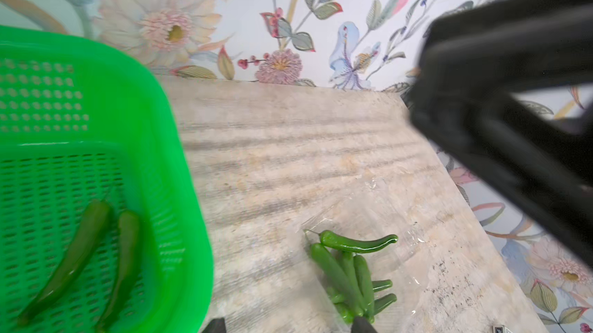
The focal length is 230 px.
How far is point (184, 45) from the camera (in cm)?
31.7
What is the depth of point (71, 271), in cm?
19.3
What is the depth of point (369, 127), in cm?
52.4
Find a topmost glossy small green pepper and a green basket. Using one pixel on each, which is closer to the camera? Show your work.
Topmost glossy small green pepper: at (331, 240), depth ≈ 30.0 cm
Green basket: at (71, 135), depth ≈ 24.2 cm
Compare the depths: 24.2 < 30.0
Answer: green basket
